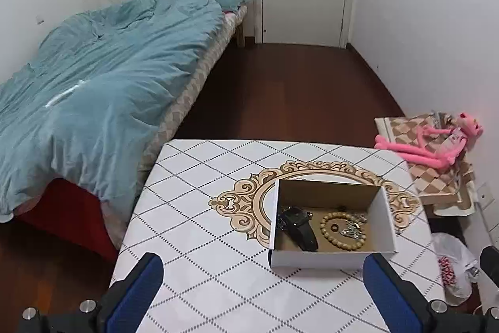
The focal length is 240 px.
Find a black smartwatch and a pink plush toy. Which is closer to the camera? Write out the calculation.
Black smartwatch: at (293, 221), depth ≈ 35.5 cm
Pink plush toy: at (467, 129), depth ≈ 66.5 cm
Depths: 35.5 < 66.5
Answer: black smartwatch
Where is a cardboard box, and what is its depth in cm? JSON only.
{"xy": [317, 197], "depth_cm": 40.3}
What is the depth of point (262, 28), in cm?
206.2
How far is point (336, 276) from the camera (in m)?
0.346
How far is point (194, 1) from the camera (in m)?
1.152
